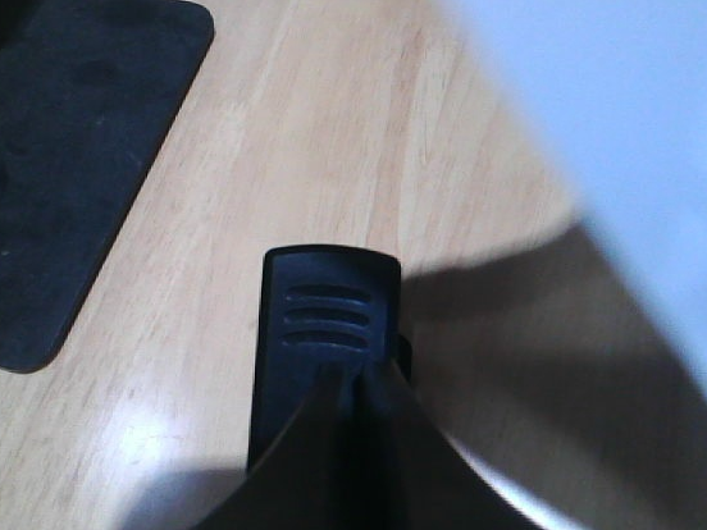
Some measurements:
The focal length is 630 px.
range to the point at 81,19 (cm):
28.8
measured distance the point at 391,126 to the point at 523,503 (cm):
15.3
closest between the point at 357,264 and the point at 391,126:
point at 357,264
